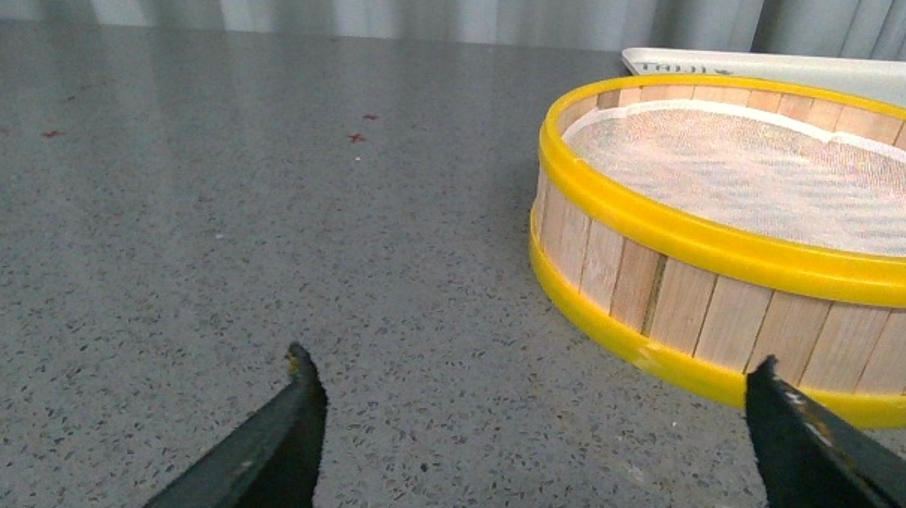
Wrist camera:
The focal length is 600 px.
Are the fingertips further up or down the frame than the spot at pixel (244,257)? In the frame, the fingertips appear further down.
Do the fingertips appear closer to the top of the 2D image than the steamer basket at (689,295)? No.
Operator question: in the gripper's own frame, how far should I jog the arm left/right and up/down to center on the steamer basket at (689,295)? Move the gripper 65 mm to the right and 43 mm down.
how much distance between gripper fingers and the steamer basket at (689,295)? It's 124 mm.
